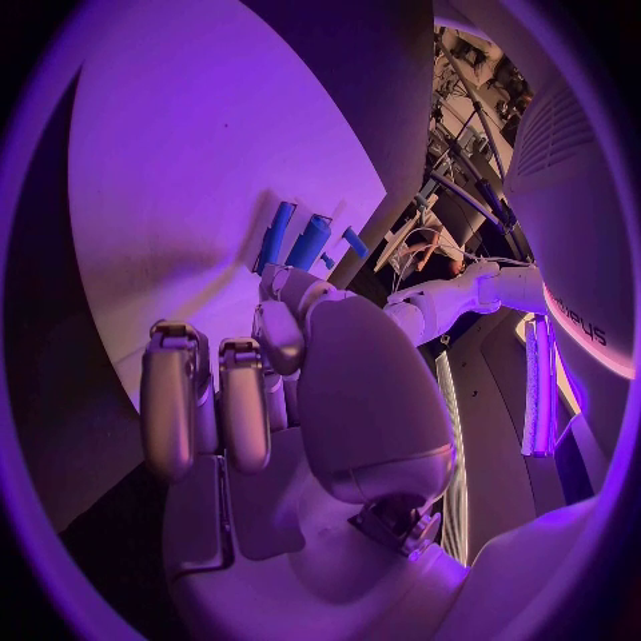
How big is the depth gap between the surface at (x=460, y=429) and the surface at (x=274, y=175)? I need it in m. Format: JSON
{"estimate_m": 1.500}

Is the narrow blue bar located at (x=311, y=241) out past 0.06 m from the camera? Format: JSON
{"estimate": true}

dist the narrow blue bar located at (x=311, y=241) to the surface at (x=417, y=172)? I need it in m. Format: JSON
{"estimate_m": 0.433}

How much is the distance from the surface at (x=171, y=299) to the surface at (x=274, y=175)? I need it in m. Format: JSON
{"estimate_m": 0.096}

am i right that the surface at (x=171, y=299) is further from camera than the surface at (x=417, y=172)
Format: JSON
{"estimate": false}

